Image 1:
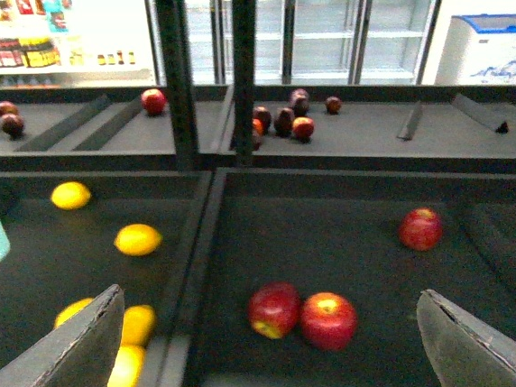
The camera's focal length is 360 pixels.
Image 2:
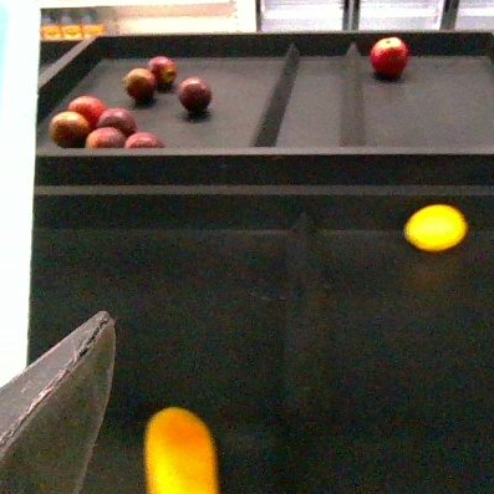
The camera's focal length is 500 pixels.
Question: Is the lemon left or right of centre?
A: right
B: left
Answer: A

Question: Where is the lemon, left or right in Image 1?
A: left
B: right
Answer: A

